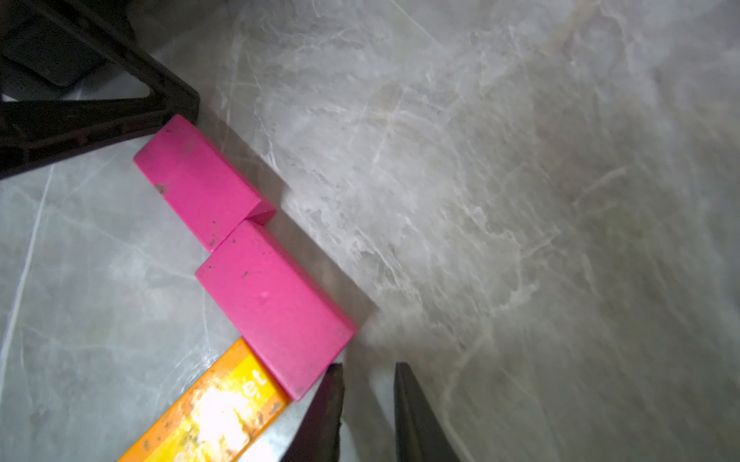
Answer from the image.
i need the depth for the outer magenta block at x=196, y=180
The camera is 4.3 inches from the outer magenta block at x=196, y=180.
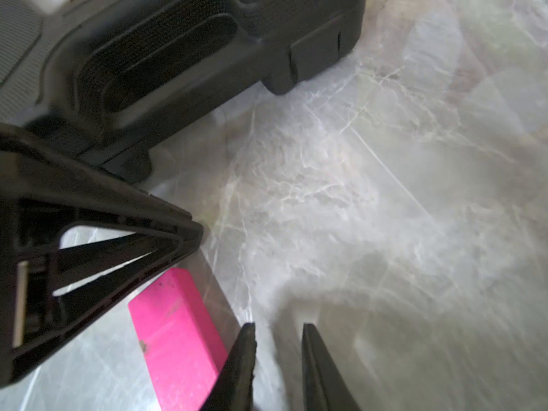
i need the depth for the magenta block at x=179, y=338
The camera is 4.0 inches from the magenta block at x=179, y=338.
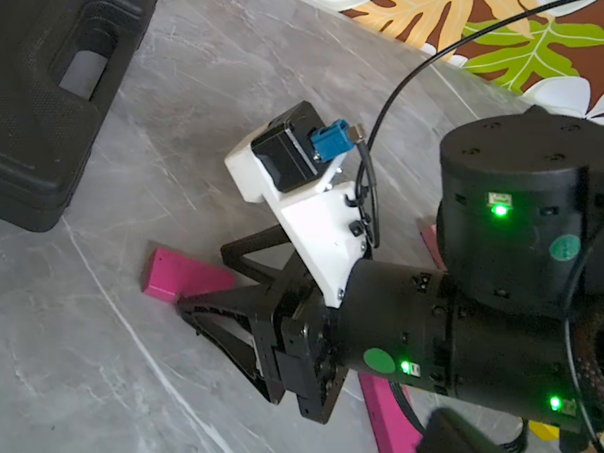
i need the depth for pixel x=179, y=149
The camera is 14.6 inches from pixel x=179, y=149.
